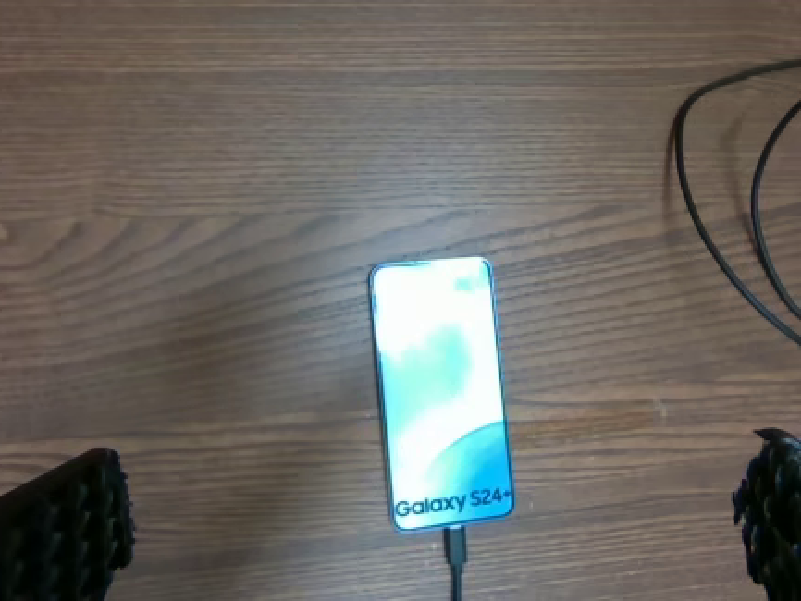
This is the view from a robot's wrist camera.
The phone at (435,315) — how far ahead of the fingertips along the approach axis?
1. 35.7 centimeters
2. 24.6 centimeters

2.

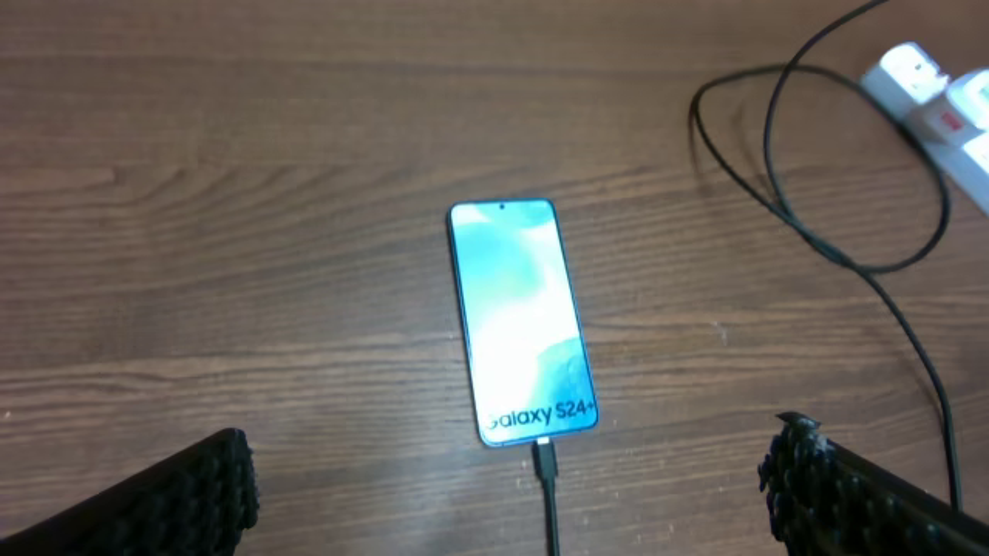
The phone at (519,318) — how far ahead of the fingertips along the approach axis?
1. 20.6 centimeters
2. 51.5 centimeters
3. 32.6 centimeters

1.

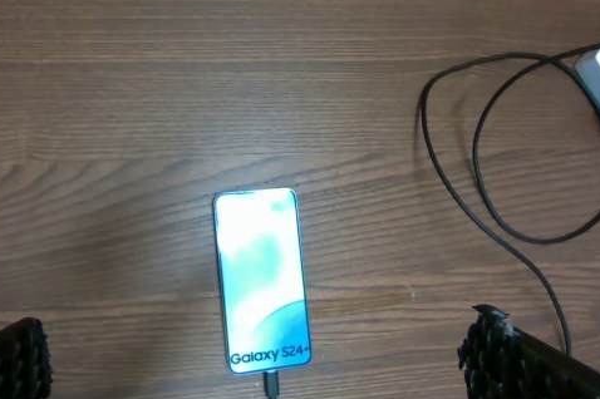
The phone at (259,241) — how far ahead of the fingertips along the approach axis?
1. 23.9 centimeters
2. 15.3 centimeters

1.

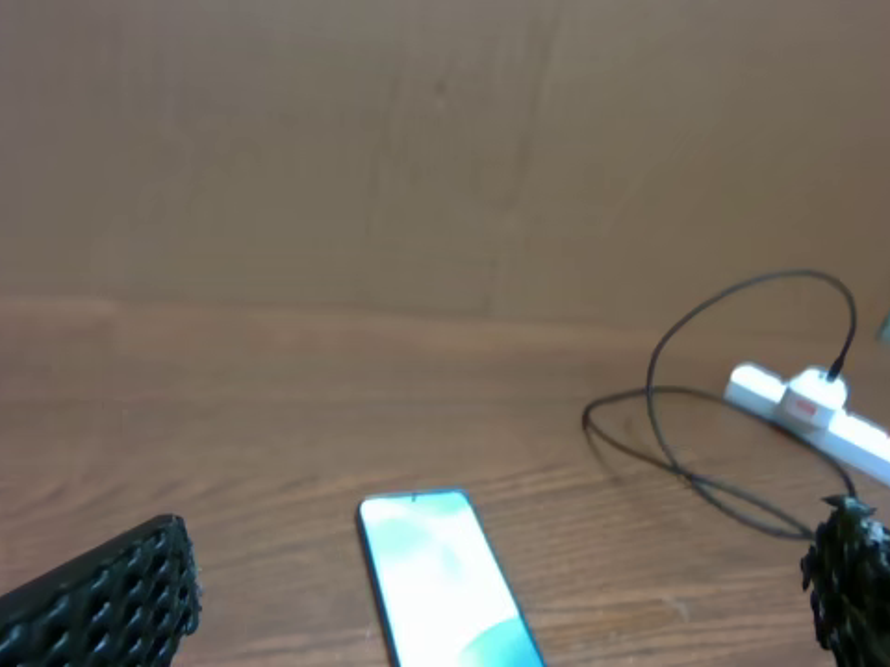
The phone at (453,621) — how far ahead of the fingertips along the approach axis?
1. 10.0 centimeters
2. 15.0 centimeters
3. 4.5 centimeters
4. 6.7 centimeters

2.

